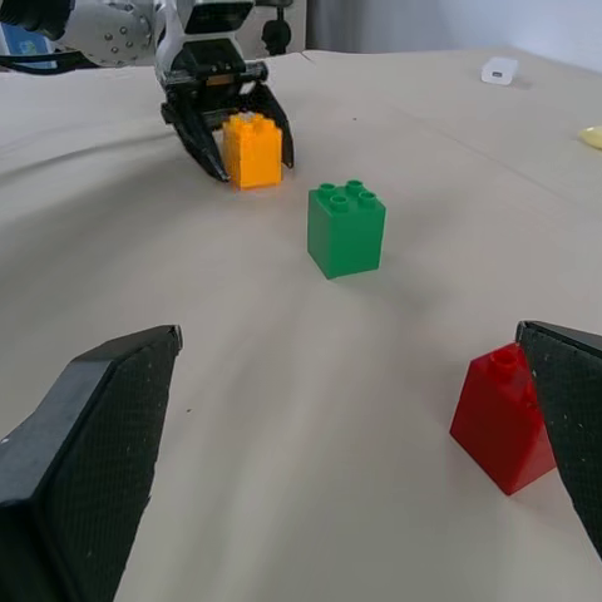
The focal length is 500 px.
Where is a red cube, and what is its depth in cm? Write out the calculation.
Location: (504, 415)
Edges: (478, 357), (515, 491)
Apparent span = √((515 - 478)² + (491 - 357)²) = 139 px
Physical span ≈ 4.5 cm
Distance = focal length · physical span / apparent span = 500 · 4.5 / 139 = 16.2 cm
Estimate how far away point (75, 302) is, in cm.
24.2
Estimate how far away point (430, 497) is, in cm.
16.3
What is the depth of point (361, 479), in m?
0.167
